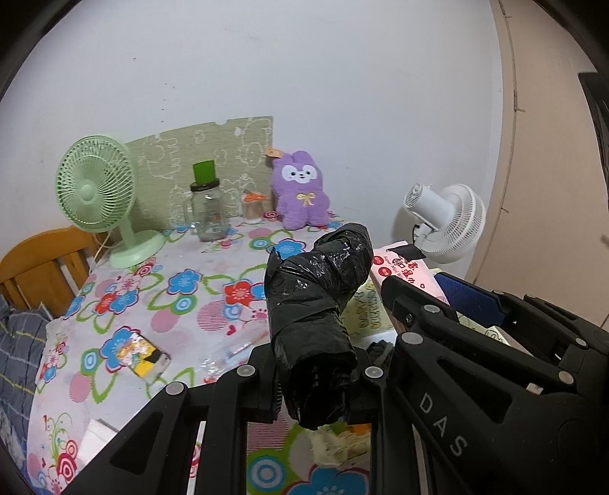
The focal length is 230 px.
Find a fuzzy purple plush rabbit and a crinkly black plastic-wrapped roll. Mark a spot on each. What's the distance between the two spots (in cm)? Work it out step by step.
Fuzzy purple plush rabbit: pixel (302, 190), depth ≈ 54.9 cm
Crinkly black plastic-wrapped roll: pixel (316, 300), depth ≈ 8.5 cm
Offset across the image ≈ 19.6 cm
Depth offset = 54.9 - 8.5 = 46.4 cm
Distance = √(offset across the image² + depth offset²) = √(19.6² + 46.4²) = 50.4 cm
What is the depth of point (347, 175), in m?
0.692
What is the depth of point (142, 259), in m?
0.462
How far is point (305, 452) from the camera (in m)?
0.176
